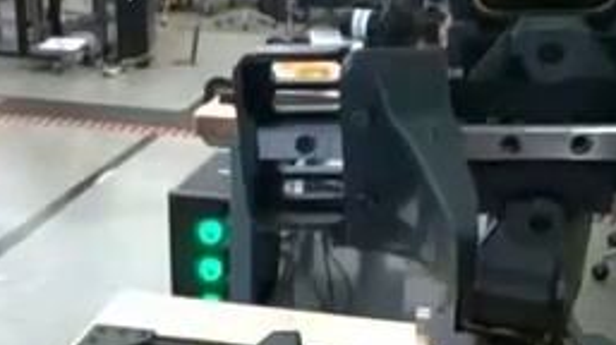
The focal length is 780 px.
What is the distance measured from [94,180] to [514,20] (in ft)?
12.02

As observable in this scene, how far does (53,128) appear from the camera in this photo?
4.52 metres

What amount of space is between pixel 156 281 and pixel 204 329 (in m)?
2.10

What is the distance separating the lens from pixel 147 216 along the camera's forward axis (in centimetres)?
336.8

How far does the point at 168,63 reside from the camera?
5963mm

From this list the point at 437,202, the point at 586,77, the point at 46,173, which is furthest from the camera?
the point at 46,173

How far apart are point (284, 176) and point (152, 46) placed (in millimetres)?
5951

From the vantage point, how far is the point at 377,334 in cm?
77.0

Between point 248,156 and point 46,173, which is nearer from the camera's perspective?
point 248,156

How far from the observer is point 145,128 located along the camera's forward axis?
15.201ft

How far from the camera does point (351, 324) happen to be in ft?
2.60

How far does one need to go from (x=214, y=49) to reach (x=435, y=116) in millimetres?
5978

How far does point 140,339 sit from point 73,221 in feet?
8.87

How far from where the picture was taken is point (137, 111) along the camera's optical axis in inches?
193.59

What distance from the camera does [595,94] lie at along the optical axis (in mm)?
230

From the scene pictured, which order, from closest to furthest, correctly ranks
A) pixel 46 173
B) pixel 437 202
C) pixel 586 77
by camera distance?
pixel 437 202 < pixel 586 77 < pixel 46 173

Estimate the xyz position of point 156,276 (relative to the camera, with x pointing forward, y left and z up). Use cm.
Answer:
(285.1, 54.0, -38.3)

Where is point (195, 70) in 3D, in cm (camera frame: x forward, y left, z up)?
(581.2, 80.0, 72.5)

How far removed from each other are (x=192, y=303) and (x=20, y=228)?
2589 mm

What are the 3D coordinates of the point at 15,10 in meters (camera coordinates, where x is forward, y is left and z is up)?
(5.765, 2.040, 1.123)

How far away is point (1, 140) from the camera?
4.28m

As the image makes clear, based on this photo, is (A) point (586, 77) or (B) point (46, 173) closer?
(A) point (586, 77)
